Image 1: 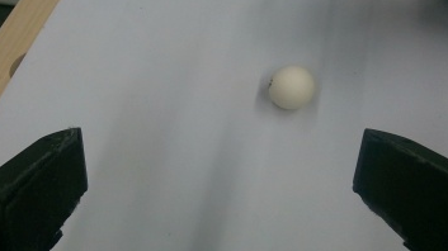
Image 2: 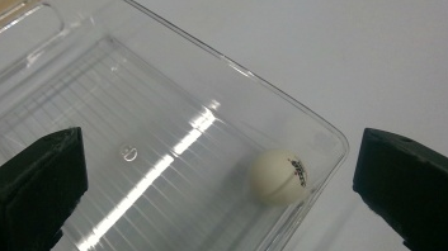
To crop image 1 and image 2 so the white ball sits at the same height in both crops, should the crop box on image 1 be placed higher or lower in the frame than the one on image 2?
higher

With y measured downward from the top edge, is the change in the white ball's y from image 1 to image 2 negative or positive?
positive

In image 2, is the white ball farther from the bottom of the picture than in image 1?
no

